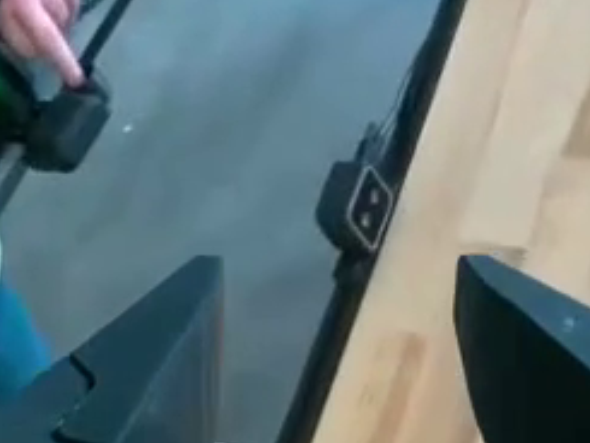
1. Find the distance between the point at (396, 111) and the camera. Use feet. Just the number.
1.9
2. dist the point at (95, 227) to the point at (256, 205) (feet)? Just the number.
1.5
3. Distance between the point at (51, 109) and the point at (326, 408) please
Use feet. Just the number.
0.8
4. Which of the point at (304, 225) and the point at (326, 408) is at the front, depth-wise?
point at (326, 408)
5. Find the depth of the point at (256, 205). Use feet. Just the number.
5.7
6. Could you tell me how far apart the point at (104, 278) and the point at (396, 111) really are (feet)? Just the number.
4.5
